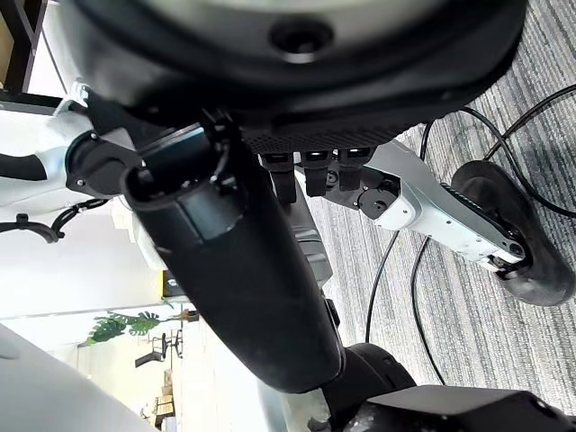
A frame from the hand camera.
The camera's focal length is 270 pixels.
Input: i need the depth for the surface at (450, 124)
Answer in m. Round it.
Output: I'd estimate 0.46 m.
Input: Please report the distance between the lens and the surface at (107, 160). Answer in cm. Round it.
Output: 29 cm, roughly.
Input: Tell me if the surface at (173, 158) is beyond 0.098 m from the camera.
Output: no
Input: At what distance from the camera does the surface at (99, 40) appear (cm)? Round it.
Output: The surface at (99, 40) sits about 5 cm away.
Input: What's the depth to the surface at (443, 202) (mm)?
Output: About 322 mm from the camera.
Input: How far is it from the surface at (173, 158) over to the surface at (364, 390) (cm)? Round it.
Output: 15 cm or so.
